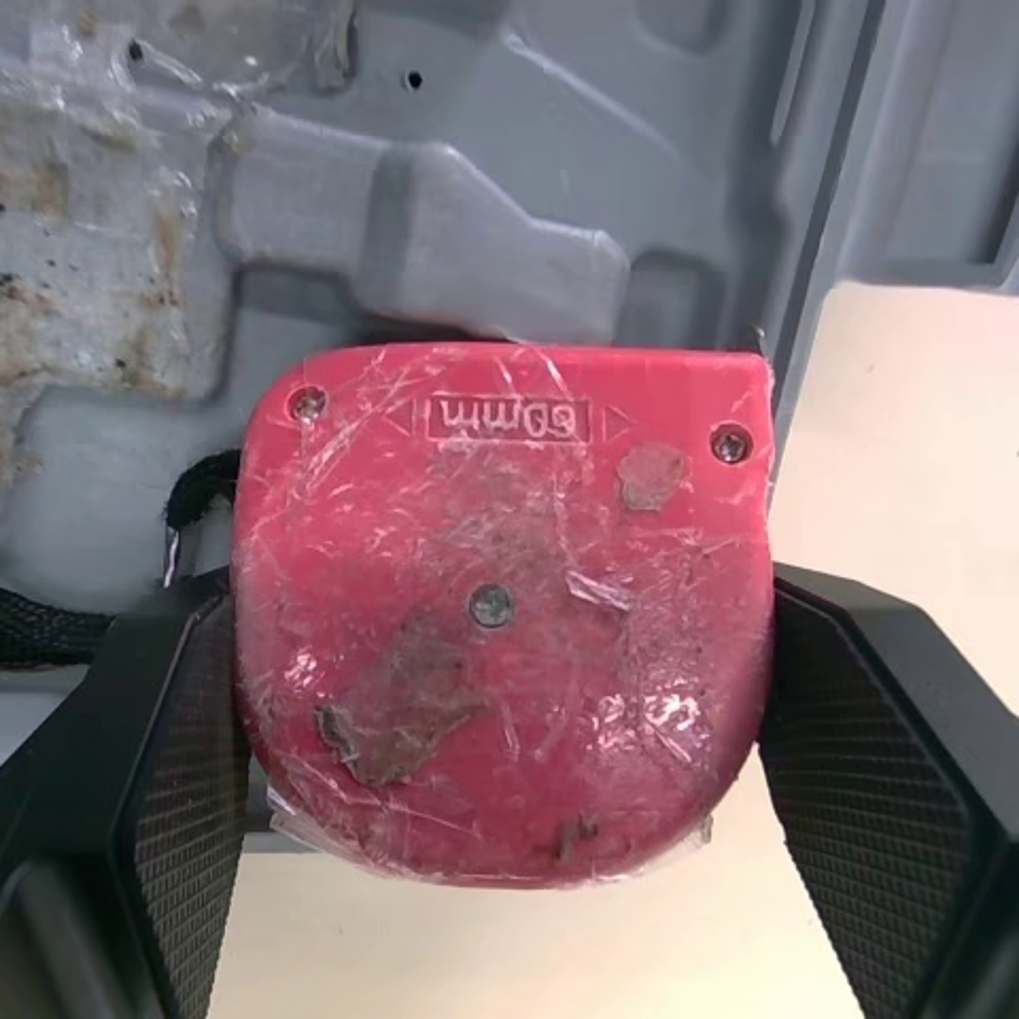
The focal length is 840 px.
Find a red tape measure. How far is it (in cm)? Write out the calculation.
Pixel: (506, 629)
Endpoints: (501, 344), (501, 884)
Size in pixels = 884 - 344 = 540 px
True size ~ 5.6 cm
Depth = focal length * true size / size in pixels = 840 * 5.6 / 540 = 8.7 cm
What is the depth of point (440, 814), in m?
0.083
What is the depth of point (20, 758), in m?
0.064
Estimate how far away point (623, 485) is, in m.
0.087
